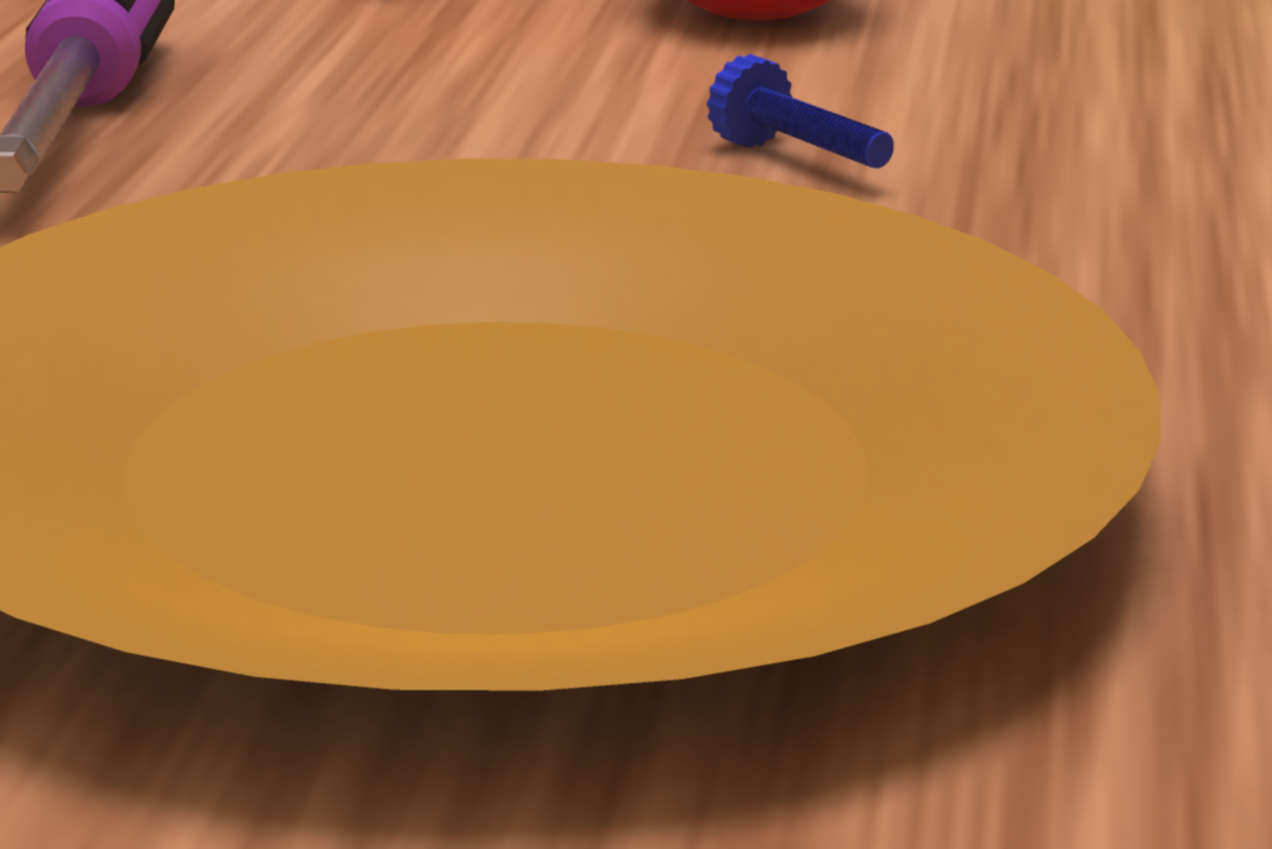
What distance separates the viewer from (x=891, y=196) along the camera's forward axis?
57.7cm

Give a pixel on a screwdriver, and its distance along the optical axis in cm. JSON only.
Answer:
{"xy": [75, 69], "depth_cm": 59.6}

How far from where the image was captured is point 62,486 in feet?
1.401

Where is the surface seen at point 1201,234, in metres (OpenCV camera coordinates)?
(0.113, -0.038, 0.558)

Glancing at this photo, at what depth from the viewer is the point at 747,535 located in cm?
42.3

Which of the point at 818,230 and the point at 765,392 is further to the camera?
the point at 818,230

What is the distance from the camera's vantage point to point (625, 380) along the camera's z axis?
0.477 meters

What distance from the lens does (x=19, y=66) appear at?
2.146ft

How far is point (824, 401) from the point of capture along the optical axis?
46.9 centimetres

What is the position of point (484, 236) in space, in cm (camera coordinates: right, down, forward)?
(-2.8, -3.5, 51.7)

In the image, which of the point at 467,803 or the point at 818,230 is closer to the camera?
the point at 467,803

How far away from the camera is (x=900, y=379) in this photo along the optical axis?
1.532 feet

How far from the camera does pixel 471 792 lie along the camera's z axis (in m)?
0.362

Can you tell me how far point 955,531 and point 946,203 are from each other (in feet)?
0.586

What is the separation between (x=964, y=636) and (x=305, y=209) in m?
0.172

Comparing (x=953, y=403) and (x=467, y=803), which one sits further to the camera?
(x=953, y=403)

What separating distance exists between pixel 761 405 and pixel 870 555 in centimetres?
6.5

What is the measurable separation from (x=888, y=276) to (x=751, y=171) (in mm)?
103
